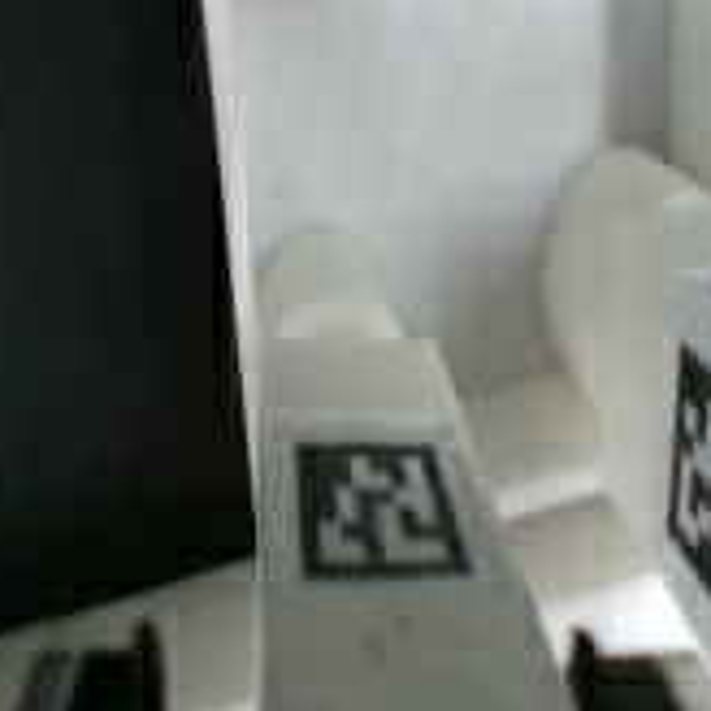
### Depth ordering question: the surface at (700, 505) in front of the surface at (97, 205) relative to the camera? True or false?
true

